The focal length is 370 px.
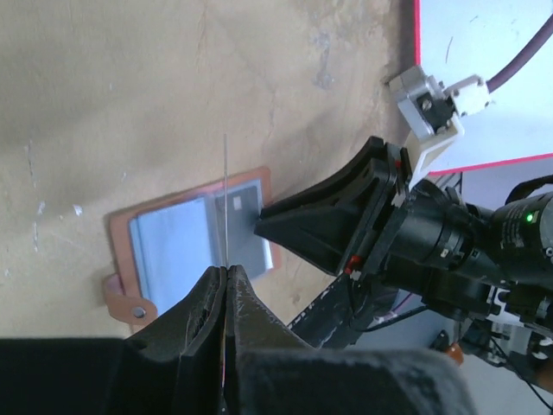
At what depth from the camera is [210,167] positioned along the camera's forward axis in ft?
0.983

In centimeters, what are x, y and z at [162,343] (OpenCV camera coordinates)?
(-2.2, 2.7, 7.0)

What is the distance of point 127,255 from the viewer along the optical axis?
254 mm

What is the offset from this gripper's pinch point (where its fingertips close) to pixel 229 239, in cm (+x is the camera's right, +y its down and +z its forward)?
(-2.2, 0.2, 18.0)

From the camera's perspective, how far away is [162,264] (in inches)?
10.73

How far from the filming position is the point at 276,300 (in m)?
0.404

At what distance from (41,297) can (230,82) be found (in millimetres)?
207

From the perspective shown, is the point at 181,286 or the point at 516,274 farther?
the point at 181,286

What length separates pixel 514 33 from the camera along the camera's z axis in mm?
467

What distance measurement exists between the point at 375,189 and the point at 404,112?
0.174ft

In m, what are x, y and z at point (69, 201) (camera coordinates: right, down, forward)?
(-0.130, -0.004, 0.222)

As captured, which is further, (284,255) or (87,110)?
(284,255)

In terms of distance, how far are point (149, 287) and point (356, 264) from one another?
163 millimetres

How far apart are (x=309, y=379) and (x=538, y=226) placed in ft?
0.762

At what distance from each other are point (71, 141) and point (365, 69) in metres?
0.340

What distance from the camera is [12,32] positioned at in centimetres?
18.5

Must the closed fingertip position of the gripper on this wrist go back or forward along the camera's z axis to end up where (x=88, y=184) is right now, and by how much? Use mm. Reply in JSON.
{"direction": "forward", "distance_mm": 82}

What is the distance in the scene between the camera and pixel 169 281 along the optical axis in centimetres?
28.0

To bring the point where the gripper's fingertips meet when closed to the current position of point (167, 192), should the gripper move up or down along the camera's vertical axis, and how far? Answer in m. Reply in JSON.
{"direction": "up", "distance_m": 0.038}

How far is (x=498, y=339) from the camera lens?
1.350 meters

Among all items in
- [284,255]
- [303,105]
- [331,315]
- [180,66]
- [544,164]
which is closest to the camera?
[180,66]

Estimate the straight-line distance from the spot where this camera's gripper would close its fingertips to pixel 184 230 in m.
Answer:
0.143

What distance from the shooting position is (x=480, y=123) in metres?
0.497

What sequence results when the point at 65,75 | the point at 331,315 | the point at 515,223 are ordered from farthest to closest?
the point at 331,315
the point at 515,223
the point at 65,75

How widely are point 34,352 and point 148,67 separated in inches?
9.78

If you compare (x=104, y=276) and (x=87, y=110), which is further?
(x=104, y=276)

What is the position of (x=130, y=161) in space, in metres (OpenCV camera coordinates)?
(-0.101, -0.032, 0.247)
